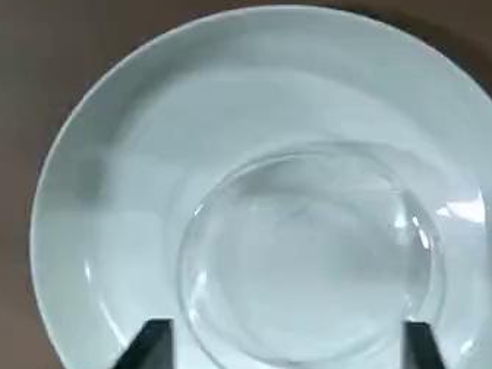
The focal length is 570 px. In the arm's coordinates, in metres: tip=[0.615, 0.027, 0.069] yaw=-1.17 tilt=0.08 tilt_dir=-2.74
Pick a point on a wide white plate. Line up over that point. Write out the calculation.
Wide white plate: pixel (237, 85)
Going straight down, the gripper lands at: (300, 261)
Gap right in the picture ≈ -0.021 m
Gap up in the picture ≈ 0.066 m
Picture right, in the arm's axes = (cos(yaw), sin(yaw)) = (cos(-1.17), sin(-1.17)) = (0.390, -0.921)
Picture up, in the arm's axes = (-sin(yaw), cos(yaw)) = (0.921, 0.390)
Move = gap right · picture right + gap up · picture up = -0.021 · (0.390, -0.921) + 0.066 · (0.921, 0.390) = (0.053, 0.045) m
New position = tip + move = (0.615, 0.027) + (0.053, 0.045) = (0.668, 0.072) m
Length of the move = √(0.053² + 0.045²) = 0.070 m
Already lined up (within 0.02 m)? 0.070 ≥ 0.02, so no
